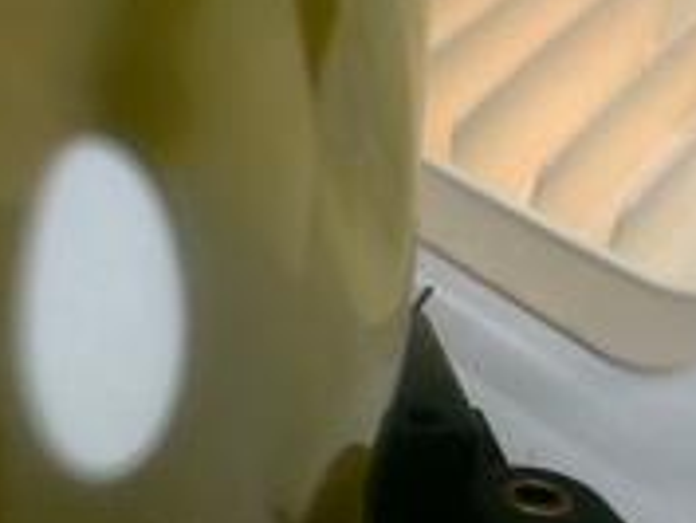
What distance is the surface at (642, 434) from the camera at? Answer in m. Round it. Maybe 0.26 meters.
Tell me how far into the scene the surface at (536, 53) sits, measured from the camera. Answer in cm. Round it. 28 centimeters from the camera.
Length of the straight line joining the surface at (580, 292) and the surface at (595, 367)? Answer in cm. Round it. It comes to 3 centimeters.
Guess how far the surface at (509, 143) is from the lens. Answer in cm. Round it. 29 centimeters from the camera.
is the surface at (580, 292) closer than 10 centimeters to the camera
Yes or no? No
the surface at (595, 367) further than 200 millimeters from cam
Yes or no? Yes
